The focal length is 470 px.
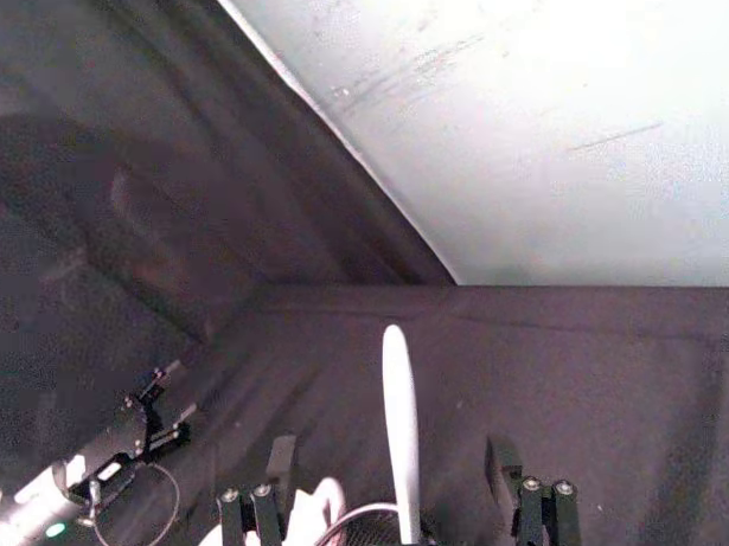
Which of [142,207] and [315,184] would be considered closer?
[142,207]

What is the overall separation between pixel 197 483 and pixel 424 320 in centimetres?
34.0

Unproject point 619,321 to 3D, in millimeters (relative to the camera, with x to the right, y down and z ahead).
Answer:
(176, 34, 323)

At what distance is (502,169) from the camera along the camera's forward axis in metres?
0.744

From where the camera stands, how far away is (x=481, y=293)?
1.455ft

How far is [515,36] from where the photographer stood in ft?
1.861

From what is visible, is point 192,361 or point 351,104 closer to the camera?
point 351,104

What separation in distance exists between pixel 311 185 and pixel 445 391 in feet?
2.124

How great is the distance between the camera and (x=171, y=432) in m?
0.449

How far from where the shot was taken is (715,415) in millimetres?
250

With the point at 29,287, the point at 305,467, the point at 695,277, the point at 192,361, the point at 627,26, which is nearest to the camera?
the point at 305,467

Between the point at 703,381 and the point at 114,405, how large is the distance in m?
0.929

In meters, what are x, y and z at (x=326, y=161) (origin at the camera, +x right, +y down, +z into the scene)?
(-0.074, -0.217, 0.909)

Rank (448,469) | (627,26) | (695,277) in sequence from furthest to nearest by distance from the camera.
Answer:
(695,277) > (627,26) > (448,469)

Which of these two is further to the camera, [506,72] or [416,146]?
[416,146]

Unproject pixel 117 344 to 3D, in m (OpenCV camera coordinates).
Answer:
(-0.466, 0.135, 0.871)

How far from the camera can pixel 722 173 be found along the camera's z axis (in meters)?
0.551

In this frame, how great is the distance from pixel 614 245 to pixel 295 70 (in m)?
0.624

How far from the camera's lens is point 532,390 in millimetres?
334

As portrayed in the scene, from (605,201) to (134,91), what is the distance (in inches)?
31.33

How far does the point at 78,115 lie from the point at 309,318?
1.778ft

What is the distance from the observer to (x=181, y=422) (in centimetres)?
45.4

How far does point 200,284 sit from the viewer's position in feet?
3.055
